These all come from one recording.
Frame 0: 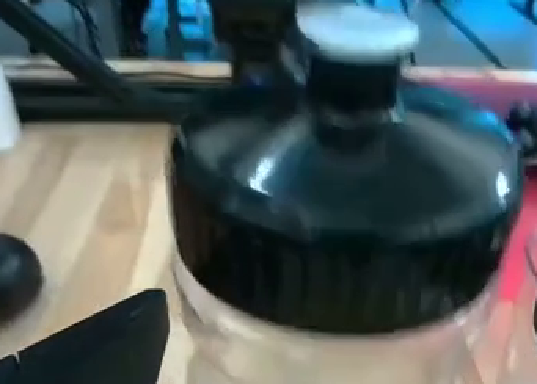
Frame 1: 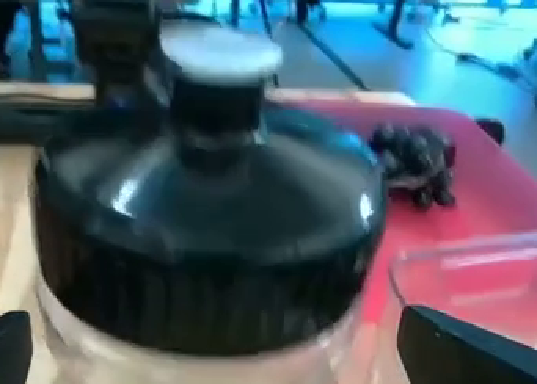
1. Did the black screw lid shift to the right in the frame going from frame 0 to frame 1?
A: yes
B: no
B: no
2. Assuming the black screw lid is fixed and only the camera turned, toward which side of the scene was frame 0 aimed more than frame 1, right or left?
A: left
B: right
A: left
